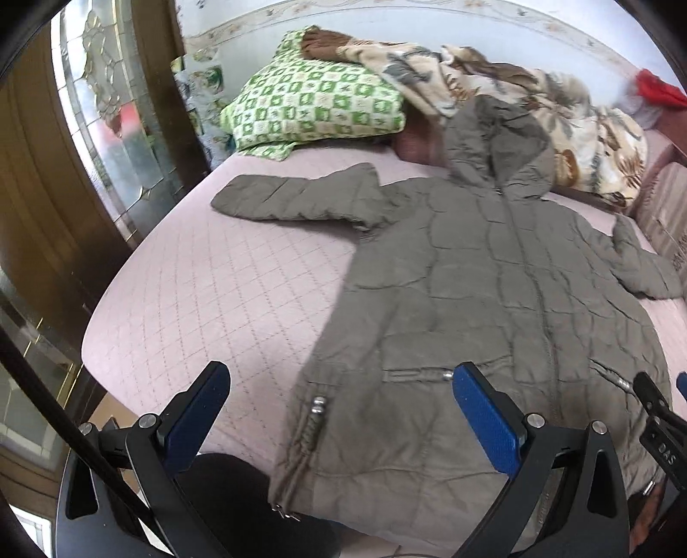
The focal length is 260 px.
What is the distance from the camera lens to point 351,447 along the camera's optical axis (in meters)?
0.188

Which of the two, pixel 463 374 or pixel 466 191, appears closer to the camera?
pixel 463 374

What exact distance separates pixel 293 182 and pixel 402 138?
1.116ft

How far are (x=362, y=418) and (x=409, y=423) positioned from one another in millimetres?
41

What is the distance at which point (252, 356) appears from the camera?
0.940 ft

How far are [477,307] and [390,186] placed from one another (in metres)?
0.317

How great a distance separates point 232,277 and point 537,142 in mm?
718

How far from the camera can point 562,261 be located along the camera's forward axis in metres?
0.325

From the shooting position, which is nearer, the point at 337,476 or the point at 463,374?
the point at 463,374

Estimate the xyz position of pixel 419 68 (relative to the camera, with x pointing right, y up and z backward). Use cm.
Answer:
(21.2, 59.4, -51.4)

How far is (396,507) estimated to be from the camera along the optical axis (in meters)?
0.153

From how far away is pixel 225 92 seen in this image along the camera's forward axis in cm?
75.7

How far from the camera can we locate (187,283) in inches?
14.87

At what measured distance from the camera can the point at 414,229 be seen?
376 mm

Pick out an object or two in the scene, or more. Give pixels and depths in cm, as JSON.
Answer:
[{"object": "grey hooded jacket", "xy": [494, 279], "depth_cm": 30.3}, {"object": "green checked pillow", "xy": [314, 107], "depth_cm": 54.5}]

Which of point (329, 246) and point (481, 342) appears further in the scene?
point (329, 246)

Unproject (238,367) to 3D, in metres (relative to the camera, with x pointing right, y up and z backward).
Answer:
(-0.119, -0.094, -0.278)

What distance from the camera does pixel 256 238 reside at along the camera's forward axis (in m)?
0.443
